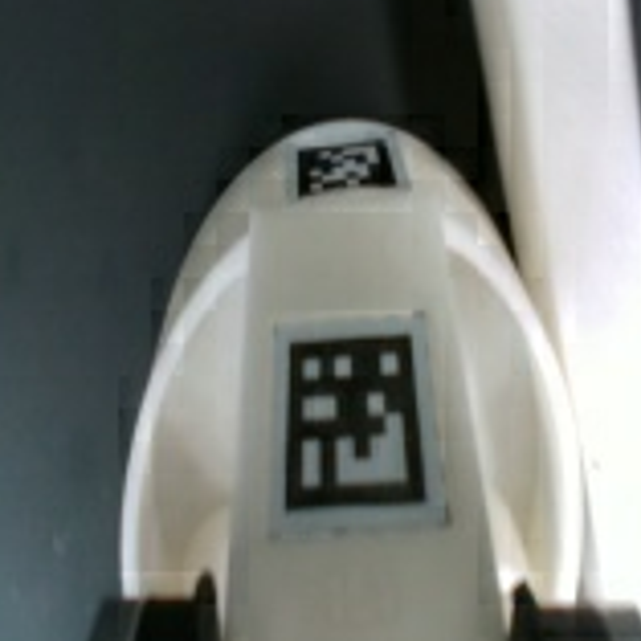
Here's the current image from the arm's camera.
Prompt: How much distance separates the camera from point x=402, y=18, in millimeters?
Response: approximately 147 millimeters

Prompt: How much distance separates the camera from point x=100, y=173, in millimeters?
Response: approximately 152 millimeters

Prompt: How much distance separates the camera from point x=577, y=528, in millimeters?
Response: approximately 145 millimeters

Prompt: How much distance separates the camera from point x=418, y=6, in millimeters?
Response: approximately 147 millimeters

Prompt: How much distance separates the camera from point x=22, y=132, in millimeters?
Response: approximately 149 millimeters

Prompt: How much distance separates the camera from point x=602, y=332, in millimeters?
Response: approximately 134 millimeters

